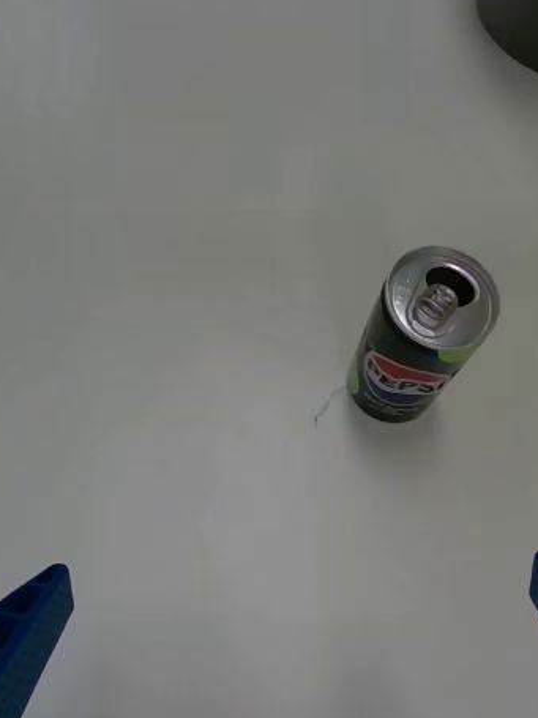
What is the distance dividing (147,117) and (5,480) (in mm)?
254

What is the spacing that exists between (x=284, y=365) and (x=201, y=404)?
0.175 feet

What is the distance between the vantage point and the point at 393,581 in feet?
1.03

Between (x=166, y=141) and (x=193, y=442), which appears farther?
(x=166, y=141)

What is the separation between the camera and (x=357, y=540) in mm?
320

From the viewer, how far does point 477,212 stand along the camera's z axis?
41.8 cm

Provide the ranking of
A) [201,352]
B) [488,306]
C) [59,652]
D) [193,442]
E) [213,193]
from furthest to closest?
[213,193] > [201,352] > [193,442] > [59,652] > [488,306]

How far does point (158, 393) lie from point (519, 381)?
0.699 ft

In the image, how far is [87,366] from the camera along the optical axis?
35.1 cm

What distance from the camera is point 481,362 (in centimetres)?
37.1

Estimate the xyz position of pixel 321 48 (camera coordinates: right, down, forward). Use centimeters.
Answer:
(3.9, -22.9, 47.0)

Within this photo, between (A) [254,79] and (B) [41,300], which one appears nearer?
(B) [41,300]

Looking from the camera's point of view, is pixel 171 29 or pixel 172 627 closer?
pixel 172 627

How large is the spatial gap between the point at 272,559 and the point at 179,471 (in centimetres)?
6.8

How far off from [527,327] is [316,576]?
20.4cm

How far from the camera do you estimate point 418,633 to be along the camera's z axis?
0.30 metres

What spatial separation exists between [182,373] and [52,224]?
12.7 centimetres

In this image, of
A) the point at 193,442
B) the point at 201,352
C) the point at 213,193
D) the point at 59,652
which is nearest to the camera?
the point at 59,652

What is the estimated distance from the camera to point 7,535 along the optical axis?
1.022 ft

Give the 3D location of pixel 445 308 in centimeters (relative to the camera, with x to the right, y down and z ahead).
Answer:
(7.7, -2.2, 26.8)

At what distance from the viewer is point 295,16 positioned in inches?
18.94

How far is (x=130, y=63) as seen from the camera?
1.468 ft

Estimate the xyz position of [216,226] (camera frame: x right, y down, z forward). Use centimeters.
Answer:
(-3.2, -8.2, 39.6)
